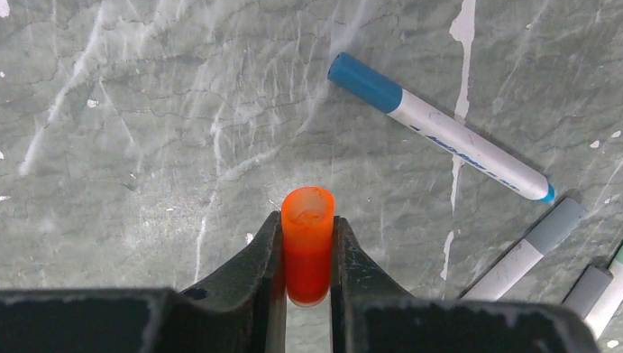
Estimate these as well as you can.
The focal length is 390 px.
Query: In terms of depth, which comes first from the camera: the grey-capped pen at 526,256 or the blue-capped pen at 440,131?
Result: The blue-capped pen.
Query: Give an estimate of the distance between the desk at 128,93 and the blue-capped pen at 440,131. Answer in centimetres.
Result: 12.9 centimetres.
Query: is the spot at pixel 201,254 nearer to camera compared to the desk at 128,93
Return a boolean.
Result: False
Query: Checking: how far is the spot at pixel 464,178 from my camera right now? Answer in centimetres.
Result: 18.4 centimetres.
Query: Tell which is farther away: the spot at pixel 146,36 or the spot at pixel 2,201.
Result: The spot at pixel 2,201.
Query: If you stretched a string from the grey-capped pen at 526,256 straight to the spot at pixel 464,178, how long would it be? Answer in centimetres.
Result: 5.5 centimetres.
